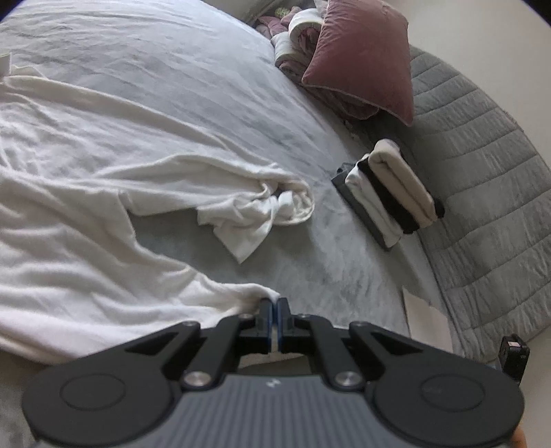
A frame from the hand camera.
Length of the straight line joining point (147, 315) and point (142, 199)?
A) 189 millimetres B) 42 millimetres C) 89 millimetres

C

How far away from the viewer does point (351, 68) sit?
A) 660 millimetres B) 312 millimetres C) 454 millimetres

A

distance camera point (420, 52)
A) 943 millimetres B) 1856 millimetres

A

